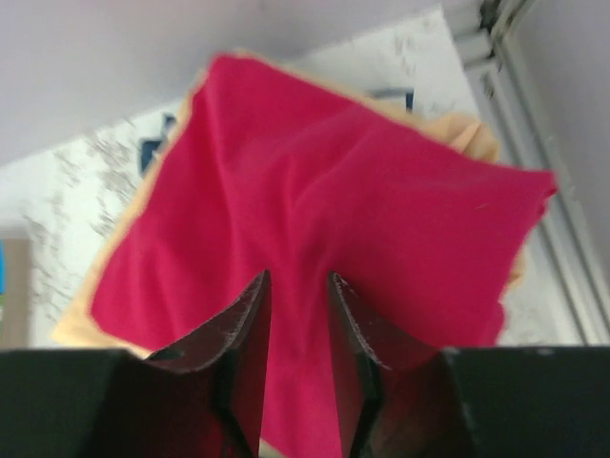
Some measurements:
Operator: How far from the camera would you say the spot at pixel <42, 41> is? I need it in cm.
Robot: 25.0 cm.
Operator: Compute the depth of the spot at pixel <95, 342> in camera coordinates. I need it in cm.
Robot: 22.3 cm.
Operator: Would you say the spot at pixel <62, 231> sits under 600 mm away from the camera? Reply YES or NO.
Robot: YES.
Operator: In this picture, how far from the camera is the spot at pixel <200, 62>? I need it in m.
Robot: 0.325 m.
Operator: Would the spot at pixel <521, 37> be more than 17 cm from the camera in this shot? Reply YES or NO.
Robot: YES.
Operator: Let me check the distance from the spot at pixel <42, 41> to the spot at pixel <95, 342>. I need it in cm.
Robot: 20.4 cm.
